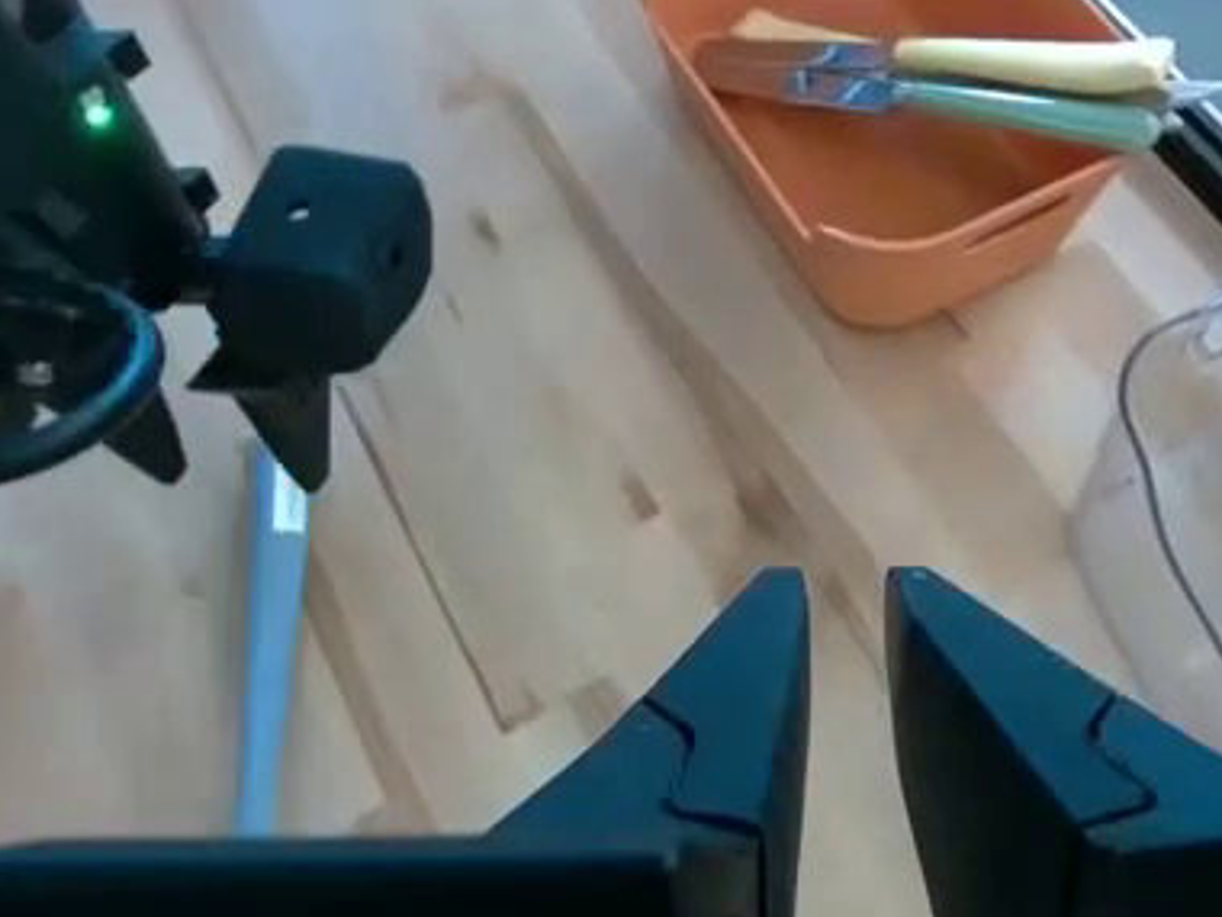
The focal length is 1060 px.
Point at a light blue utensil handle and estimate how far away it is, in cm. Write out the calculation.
Pixel: (1098, 123)
Opposite edges: (906, 100), (1158, 132)
Size in pixels = √((1158 − 906)² + (132 − 100)²) = 254 px
Actual size ≈ 9.8 cm
Distance from the camera = focal length × actual size ÷ size in pixels = 1060 × 9.8 ÷ 254 = 40.9 cm
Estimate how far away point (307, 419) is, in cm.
33.4
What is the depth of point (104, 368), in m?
0.261
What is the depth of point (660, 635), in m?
0.381
